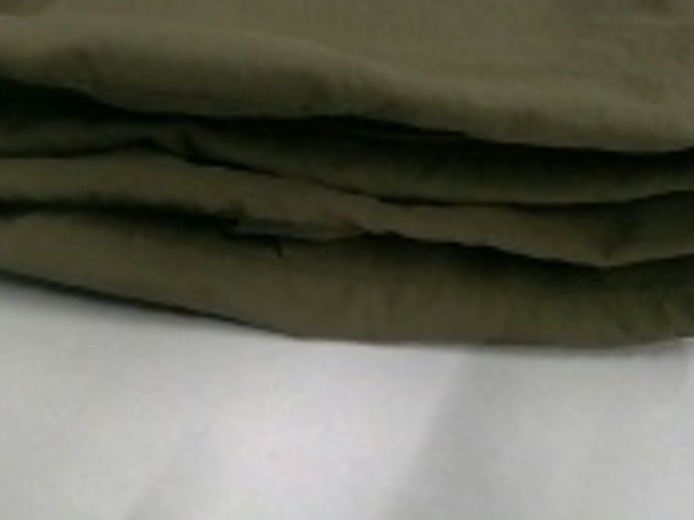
<question>Estimate the distance from the camera to the spot at pixel (x=136, y=248). [inches] Reply in plain English.</question>
<answer>The camera is separated from the spot at pixel (x=136, y=248) by 6.1 inches.</answer>
<question>Estimate the distance from the camera to the spot at pixel (x=438, y=176). [inches] Reply in plain English.</question>
<answer>The camera is separated from the spot at pixel (x=438, y=176) by 6.1 inches.</answer>
<question>Estimate the distance from the camera to the spot at pixel (x=414, y=220). [inches] Reply in plain English.</question>
<answer>The camera is separated from the spot at pixel (x=414, y=220) by 6.2 inches.</answer>
<question>Estimate the distance from the camera to the spot at pixel (x=676, y=307). [inches] Reply in plain English.</question>
<answer>The camera is separated from the spot at pixel (x=676, y=307) by 7.0 inches.</answer>
<question>Estimate the distance from the camera to the spot at pixel (x=109, y=132). [inches] Reply in plain English.</question>
<answer>The camera is separated from the spot at pixel (x=109, y=132) by 5.8 inches.</answer>
<question>Estimate the distance from the camera to the spot at pixel (x=299, y=295). [inches] Reply in plain English.</question>
<answer>The camera is separated from the spot at pixel (x=299, y=295) by 6.3 inches.</answer>
